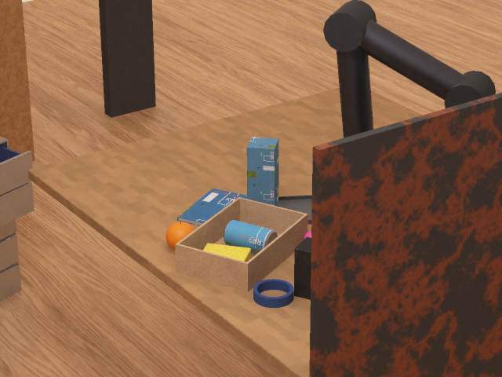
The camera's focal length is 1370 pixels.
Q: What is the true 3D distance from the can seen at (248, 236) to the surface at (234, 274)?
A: 0.17 meters
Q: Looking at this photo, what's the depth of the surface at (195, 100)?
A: 6.45 meters
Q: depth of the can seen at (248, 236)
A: 3.36 meters
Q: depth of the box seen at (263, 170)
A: 3.48 meters
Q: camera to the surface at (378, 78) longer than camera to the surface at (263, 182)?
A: yes
